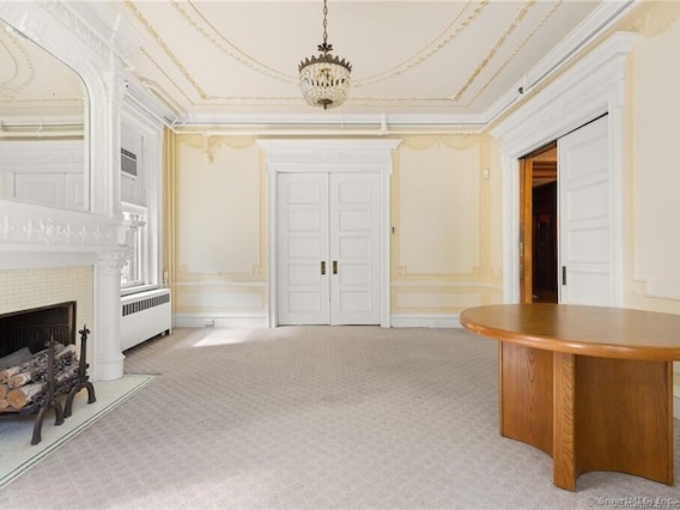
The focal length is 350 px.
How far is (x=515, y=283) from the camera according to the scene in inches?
172

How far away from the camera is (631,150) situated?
8.75 ft

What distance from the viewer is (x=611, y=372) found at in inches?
67.1

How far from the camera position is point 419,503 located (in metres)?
1.50

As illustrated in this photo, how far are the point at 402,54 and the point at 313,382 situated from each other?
125 inches

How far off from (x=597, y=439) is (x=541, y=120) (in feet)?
10.3

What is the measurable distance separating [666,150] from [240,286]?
455 centimetres

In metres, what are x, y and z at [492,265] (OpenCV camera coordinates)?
(2.02, 0.13, 4.76)

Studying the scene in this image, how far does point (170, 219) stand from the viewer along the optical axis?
15.8 feet

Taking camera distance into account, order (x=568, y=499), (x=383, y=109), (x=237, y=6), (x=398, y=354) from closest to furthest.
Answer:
(x=568, y=499)
(x=237, y=6)
(x=398, y=354)
(x=383, y=109)

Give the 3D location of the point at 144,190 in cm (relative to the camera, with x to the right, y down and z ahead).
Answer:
(-250, -82, 442)

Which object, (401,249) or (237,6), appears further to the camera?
(401,249)

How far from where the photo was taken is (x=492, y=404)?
250 cm

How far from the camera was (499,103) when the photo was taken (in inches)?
176

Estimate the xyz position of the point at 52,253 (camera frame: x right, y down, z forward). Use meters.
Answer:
(-1.98, -0.01, 2.36)

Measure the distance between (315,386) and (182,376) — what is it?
118 centimetres

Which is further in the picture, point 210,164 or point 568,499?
point 210,164

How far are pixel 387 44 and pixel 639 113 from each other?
6.78ft

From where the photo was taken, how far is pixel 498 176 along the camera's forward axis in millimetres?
4651

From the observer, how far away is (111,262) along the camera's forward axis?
2898 millimetres

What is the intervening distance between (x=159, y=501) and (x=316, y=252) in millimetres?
3824

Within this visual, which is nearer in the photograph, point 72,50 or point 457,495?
point 457,495

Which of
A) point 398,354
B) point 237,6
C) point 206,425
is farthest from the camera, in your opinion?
point 398,354
